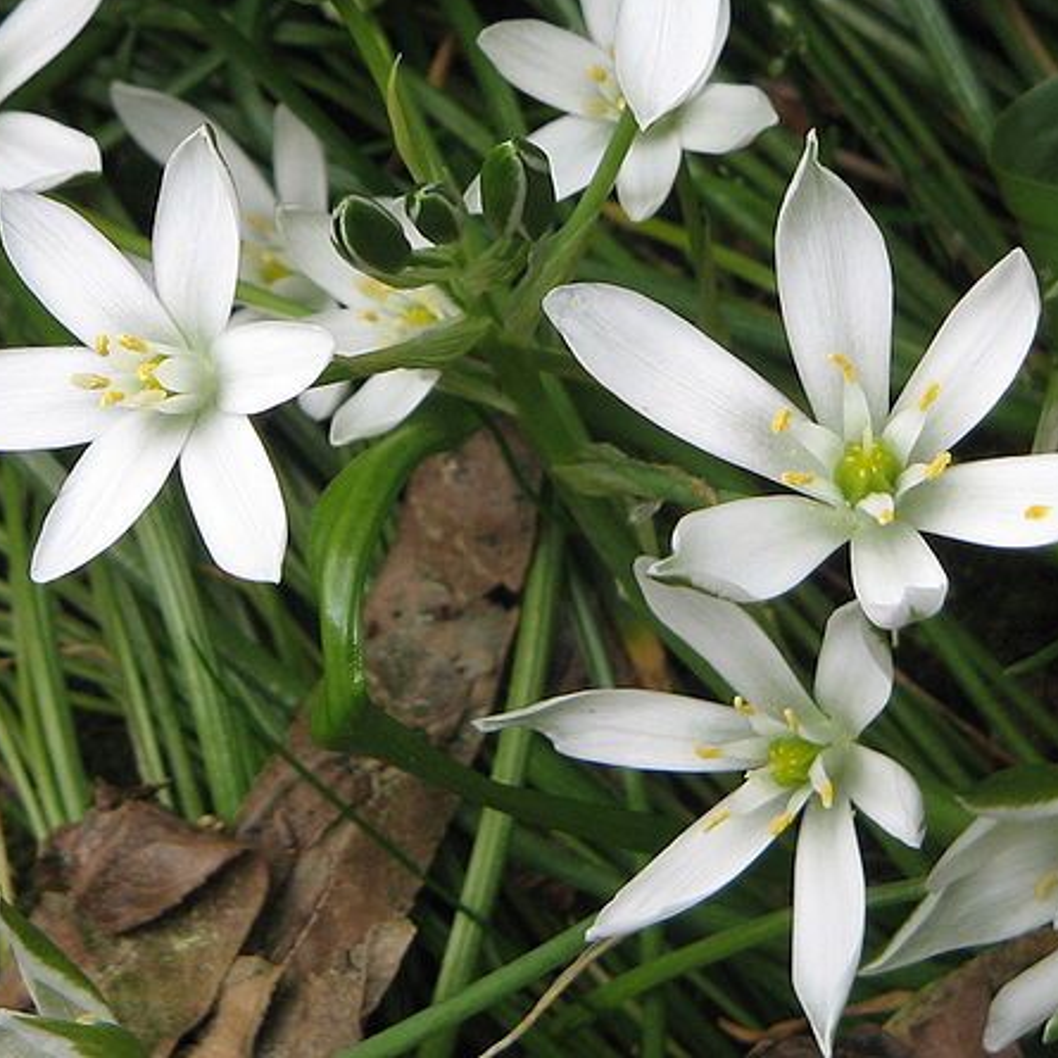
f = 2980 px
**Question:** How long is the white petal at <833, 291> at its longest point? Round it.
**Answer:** 2 cm

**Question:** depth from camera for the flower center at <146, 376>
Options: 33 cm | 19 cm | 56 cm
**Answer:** 19 cm

